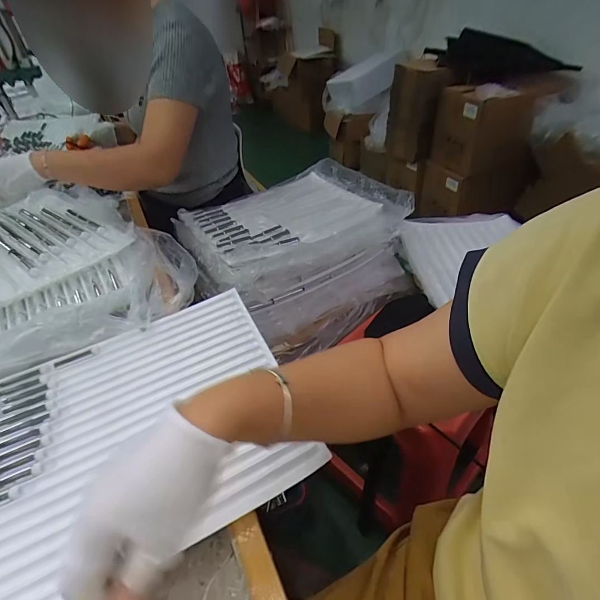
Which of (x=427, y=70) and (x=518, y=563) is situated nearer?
(x=518, y=563)

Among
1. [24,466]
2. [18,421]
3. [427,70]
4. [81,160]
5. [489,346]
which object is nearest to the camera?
[489,346]

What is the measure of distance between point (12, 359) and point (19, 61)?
134.3 cm

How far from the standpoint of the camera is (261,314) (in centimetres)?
78.3

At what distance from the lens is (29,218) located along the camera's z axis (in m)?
0.811

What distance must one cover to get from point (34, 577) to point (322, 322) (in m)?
0.654

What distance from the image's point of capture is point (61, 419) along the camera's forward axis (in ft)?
1.477

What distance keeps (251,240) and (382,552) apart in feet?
2.016

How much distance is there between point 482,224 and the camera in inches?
42.55

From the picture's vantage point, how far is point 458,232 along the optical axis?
109.1 cm

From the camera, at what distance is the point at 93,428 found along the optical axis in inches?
17.34

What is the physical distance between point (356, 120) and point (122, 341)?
2.520 m

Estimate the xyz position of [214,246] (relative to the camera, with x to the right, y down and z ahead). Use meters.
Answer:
(-0.187, -0.117, 0.796)

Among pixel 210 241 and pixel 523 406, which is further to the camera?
pixel 210 241

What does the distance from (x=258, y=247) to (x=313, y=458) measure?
0.501 m

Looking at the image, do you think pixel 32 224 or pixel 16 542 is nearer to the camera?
pixel 16 542

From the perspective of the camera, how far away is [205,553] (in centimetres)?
35.1

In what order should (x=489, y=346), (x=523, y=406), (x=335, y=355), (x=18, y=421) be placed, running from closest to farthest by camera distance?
(x=523, y=406), (x=489, y=346), (x=335, y=355), (x=18, y=421)

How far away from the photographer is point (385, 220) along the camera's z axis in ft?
2.881

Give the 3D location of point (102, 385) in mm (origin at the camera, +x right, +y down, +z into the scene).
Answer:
(-267, 115, 490)

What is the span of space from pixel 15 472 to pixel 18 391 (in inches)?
5.05

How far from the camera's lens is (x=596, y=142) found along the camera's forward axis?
4.588 feet

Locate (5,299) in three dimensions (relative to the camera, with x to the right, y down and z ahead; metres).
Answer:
(-0.469, -0.001, 0.579)
